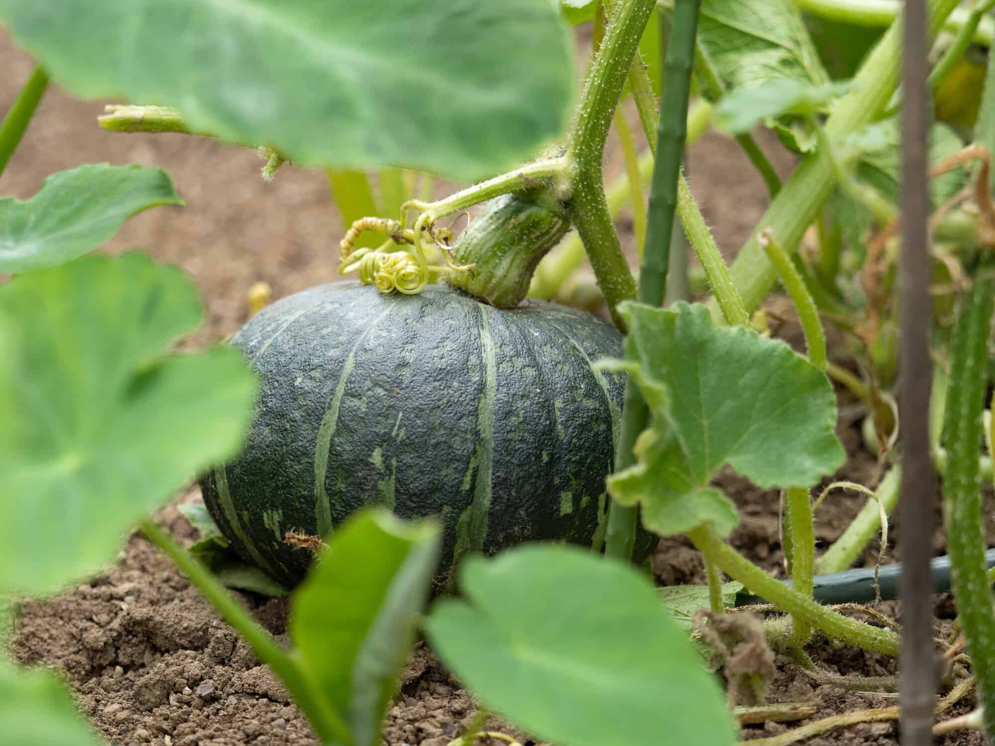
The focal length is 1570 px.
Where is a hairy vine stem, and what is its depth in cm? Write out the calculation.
Pixel: (791, 596)
Opposite edges: (687, 534), (894, 655)
Span in pixels = √((894 − 687)² + (655 − 534)²) = 240 px
Real span ≈ 8.7 cm
Depth = focal length × real span / span in pixels = 1570 × 8.7 / 240 = 56.9 cm
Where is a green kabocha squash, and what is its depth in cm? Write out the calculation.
Pixel: (420, 421)
Opposite edges: (205, 477), (619, 406)
Span in pixels = √((619 − 205)² + (477 − 406)²) = 420 px
Real span ≈ 17.6 cm
Depth = focal length × real span / span in pixels = 1570 × 17.6 / 420 = 65.8 cm
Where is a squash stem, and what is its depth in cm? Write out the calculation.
Pixel: (691, 212)
Opposite edges: (635, 65), (736, 322)
Span in pixels = √((736 − 635)² + (322 − 65)²) = 276 px
Real span ≈ 11.0 cm
Depth = focal length × real span / span in pixels = 1570 × 11.0 / 276 = 62.6 cm
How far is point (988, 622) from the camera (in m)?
0.529
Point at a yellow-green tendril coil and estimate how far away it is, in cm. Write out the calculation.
Pixel: (392, 272)
Opposite edges: (359, 264), (427, 280)
Span in pixels = √((427 − 359)² + (280 − 264)²) = 70 px
Real span ≈ 3.1 cm
Depth = focal length × real span / span in pixels = 1570 × 3.1 / 70 = 69.5 cm
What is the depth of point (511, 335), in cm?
67.4
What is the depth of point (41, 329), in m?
0.473
